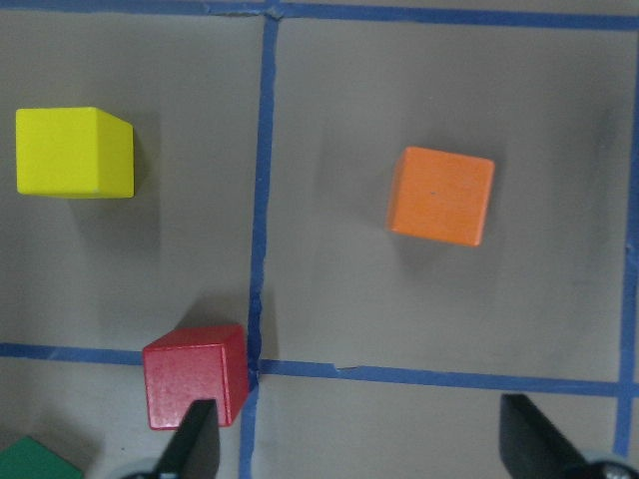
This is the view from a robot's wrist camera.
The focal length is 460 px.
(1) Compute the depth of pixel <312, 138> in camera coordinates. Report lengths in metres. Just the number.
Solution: 0.305
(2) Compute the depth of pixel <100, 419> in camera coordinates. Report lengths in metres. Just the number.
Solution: 0.317
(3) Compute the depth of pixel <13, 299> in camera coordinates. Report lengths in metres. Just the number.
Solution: 0.317
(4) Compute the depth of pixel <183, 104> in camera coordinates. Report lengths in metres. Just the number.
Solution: 0.307
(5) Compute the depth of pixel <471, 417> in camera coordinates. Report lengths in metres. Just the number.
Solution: 0.306
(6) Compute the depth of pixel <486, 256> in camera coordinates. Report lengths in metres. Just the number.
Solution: 0.302
